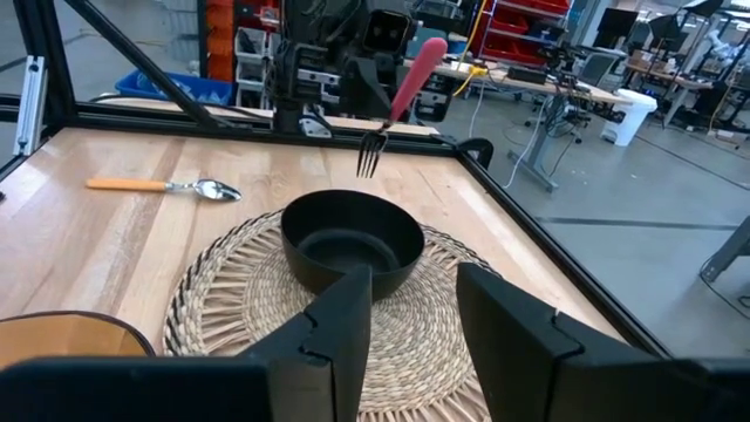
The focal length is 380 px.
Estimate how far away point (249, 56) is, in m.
2.35
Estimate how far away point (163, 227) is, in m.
0.45
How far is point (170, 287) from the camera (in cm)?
37.9
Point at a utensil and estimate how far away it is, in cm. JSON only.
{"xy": [212, 189], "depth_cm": 53.5}
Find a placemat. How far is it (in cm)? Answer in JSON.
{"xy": [238, 297], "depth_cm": 38.0}
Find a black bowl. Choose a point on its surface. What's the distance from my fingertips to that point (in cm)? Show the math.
Where the fingertips would meet: pixel (413, 277), depth ~ 10.9 cm
Black bowl: pixel (347, 230), depth ~ 49.7 cm
Forward = object depth - fingertip depth = 49.7 - 10.9 = 38.8 cm
Right of the fingertips ~ -4.9 cm
Down from the fingertips ~ 0.4 cm
Distance = sqrt(forward**2 + right**2 + down**2) = sqrt(38.8**2 + (-4.9)**2 + 0.4**2) = 39.1 cm
